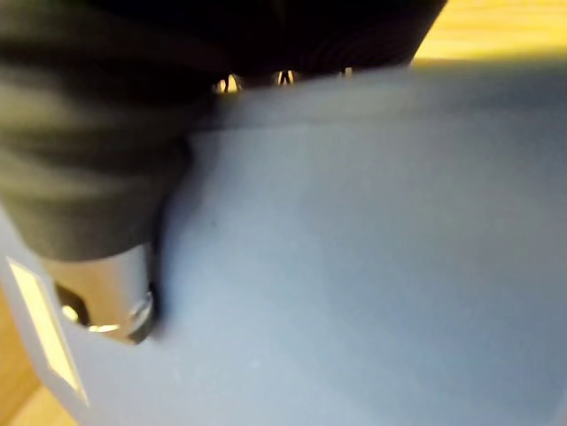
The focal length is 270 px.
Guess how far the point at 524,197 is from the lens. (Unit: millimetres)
45 millimetres

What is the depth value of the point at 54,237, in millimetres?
74 millimetres

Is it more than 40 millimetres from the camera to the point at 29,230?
Yes

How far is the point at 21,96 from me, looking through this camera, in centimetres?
5.5 centimetres

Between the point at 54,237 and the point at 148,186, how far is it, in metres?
0.030 metres

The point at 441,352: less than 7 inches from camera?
Yes

